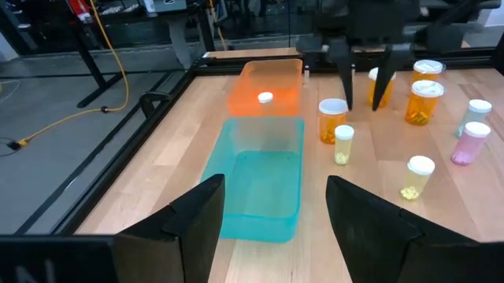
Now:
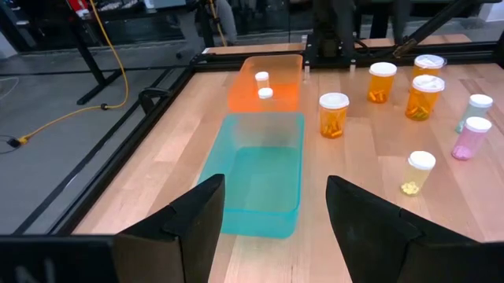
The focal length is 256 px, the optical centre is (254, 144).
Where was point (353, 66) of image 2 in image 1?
[352, 70]
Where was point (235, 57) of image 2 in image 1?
[236, 61]
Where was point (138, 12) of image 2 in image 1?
[139, 16]
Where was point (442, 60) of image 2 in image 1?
[440, 65]
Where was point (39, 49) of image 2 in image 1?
[40, 52]
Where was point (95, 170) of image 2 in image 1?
[95, 173]
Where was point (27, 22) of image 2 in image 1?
[28, 25]
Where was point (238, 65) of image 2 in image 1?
[238, 69]
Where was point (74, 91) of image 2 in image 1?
[74, 94]
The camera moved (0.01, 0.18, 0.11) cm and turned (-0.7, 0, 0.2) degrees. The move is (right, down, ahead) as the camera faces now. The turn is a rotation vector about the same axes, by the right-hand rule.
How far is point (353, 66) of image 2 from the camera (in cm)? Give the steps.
Match in image 1: (352, 70)
Lens distortion: small
Corrected for the turn = (352, 70) rotated by (0.7, 0, -0.2) degrees = (352, 66)
Disparity in x = 352 - 353 = -1 px, too small to triangulate
Depth ≈ 60.3 cm
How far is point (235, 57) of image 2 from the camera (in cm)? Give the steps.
Match in image 1: (236, 61)
Lens distortion: small
Corrected for the turn = (236, 61) rotated by (0.7, 0, -0.2) degrees = (236, 58)
Disparity in x = 236 - 235 = 1 px, too small to triangulate
Depth ≈ 71.5 cm
